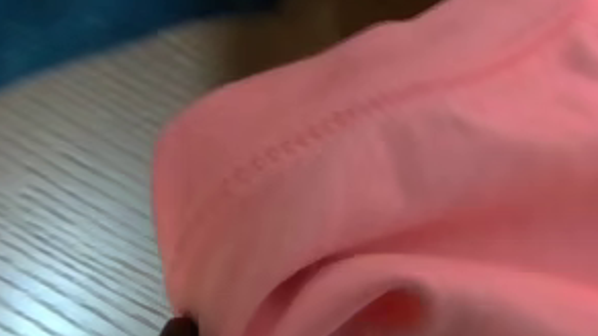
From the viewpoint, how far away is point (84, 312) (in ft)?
0.64

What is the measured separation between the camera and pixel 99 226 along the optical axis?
0.19 metres

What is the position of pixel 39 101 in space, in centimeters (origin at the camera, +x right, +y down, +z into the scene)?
(-7.5, -1.9, 18.4)

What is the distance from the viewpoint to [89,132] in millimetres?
187

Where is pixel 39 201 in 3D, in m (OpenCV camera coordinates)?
(-0.075, 0.010, 0.188)

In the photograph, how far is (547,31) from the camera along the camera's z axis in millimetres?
185

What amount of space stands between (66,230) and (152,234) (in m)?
0.03

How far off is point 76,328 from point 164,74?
0.08 meters

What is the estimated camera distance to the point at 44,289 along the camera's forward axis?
0.628 ft

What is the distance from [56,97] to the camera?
0.18 metres

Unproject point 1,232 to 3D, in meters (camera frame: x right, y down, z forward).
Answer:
(-0.087, 0.019, 0.188)

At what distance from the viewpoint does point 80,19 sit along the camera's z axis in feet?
0.49

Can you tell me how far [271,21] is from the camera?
0.620 feet

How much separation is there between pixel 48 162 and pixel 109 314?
4.8 centimetres

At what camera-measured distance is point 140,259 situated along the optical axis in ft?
0.64
